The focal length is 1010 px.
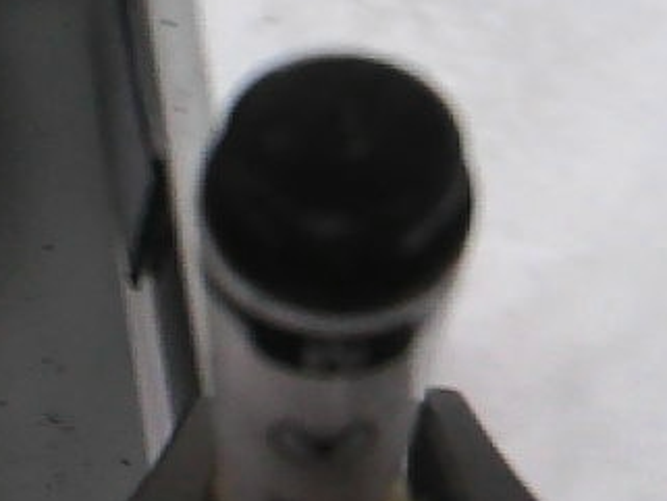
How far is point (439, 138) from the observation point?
60mm

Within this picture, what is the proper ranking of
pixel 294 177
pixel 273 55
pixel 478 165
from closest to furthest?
pixel 294 177
pixel 478 165
pixel 273 55

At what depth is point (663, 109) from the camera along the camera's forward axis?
0.26m

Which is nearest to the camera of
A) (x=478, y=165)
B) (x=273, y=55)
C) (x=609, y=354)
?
(x=609, y=354)

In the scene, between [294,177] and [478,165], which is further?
[478,165]

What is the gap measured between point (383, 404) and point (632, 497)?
0.621 feet

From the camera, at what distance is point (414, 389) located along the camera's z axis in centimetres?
9.1

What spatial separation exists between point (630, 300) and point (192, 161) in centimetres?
14.9

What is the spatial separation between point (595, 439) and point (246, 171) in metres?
0.21

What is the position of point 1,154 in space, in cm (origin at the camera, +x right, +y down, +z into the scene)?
(-34.5, -9.9, 104.8)

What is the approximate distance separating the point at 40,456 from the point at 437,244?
95.0 cm

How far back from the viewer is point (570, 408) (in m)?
0.26

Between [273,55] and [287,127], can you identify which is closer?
[287,127]

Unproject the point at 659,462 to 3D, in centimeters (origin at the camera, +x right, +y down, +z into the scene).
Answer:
(7.7, 5.0, 24.7)

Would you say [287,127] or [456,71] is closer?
[287,127]

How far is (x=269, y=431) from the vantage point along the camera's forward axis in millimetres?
79

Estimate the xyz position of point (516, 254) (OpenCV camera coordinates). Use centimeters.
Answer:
(4.9, 0.1, 27.2)

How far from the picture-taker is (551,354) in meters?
0.26

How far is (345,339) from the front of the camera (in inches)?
2.62

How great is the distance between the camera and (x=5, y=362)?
972mm

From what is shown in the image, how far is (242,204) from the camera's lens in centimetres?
6.1

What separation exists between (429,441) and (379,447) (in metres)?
0.02
